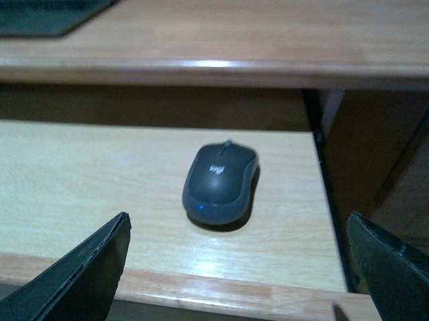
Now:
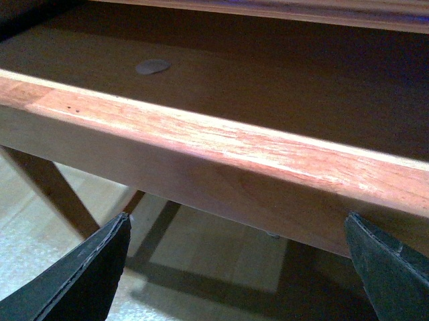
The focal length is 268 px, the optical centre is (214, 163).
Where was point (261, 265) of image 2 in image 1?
hidden
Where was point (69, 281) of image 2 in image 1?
on the gripper
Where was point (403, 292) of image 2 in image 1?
on the gripper
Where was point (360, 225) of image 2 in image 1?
on the gripper
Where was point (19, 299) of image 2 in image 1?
on the gripper
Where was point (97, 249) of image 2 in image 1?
on the gripper
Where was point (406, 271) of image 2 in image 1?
on the gripper
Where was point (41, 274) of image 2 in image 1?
on the gripper
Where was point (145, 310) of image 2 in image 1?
out of view
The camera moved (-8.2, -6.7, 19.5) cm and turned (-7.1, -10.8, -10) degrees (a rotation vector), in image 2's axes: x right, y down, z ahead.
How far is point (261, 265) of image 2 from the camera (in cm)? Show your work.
Match in image 1: hidden, so can't triangulate
Depth: about 75.1 cm
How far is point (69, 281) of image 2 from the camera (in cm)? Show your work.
Match in image 1: it moves with the camera, so can't triangulate
Depth: about 6.5 cm
